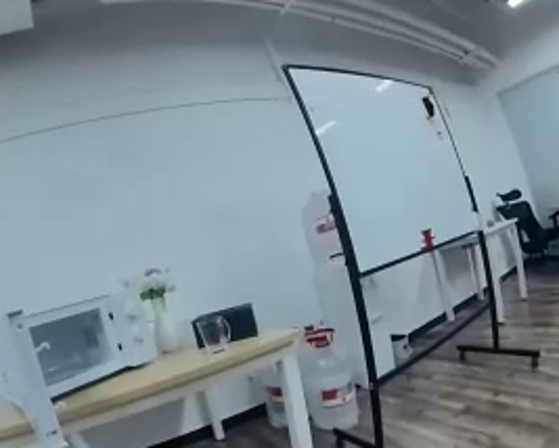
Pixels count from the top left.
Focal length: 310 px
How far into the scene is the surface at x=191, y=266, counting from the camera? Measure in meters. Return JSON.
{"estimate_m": 1.85}
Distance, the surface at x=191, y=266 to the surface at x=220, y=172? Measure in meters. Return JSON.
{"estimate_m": 0.68}
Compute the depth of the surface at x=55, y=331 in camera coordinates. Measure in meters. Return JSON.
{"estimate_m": 0.83}
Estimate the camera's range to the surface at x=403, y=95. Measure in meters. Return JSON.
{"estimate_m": 1.84}
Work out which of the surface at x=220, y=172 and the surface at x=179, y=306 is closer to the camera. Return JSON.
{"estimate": "surface at x=179, y=306"}
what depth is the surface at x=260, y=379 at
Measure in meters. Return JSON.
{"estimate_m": 1.91}
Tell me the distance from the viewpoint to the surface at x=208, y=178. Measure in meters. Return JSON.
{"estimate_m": 2.09}
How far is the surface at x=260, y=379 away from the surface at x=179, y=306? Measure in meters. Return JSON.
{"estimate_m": 0.73}
